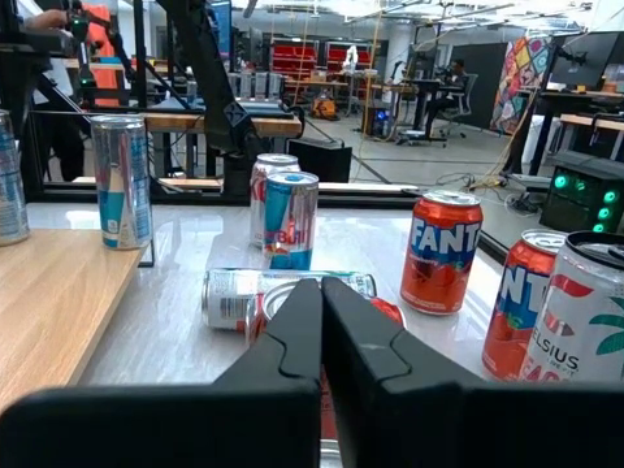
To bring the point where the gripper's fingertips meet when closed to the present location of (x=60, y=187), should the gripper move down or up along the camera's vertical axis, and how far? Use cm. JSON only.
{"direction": "up", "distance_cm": 10.1}

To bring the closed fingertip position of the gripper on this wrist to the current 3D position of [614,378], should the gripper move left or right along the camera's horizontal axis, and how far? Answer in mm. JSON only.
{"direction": "right", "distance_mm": 148}

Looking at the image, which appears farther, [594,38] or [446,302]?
[594,38]

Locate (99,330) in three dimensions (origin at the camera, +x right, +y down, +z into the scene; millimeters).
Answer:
(-151, 69, 289)

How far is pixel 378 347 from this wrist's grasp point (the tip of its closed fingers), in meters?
0.040

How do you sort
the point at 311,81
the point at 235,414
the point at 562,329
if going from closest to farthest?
the point at 235,414 < the point at 562,329 < the point at 311,81

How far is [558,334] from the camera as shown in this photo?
0.772 ft

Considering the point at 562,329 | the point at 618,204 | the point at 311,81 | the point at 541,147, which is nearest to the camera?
the point at 562,329

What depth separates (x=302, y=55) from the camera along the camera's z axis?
13.684ft

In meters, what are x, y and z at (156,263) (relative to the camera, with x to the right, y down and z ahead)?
(-0.196, 0.037, 0.520)

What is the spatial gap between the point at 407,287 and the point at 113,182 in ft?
1.066

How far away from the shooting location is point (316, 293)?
0.095m

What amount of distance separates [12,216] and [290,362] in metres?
0.471

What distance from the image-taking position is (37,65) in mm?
423

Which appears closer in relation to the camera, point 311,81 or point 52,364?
point 52,364

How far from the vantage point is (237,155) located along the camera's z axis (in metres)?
0.722

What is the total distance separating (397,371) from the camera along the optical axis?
0.064 meters

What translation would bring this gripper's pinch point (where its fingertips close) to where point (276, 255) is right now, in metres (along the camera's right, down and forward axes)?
(-0.040, 0.004, 0.336)

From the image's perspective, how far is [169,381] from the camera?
12.54 inches

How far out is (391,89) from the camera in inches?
175.53

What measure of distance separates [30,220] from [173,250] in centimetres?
24.9

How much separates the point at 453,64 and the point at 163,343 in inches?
186.44

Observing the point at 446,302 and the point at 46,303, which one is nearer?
the point at 46,303

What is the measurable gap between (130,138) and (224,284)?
0.176 meters

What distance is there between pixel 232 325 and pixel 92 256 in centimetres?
15.3

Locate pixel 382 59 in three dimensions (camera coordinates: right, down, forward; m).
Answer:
(0.728, -1.822, 4.492)

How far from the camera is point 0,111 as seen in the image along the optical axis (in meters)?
0.407
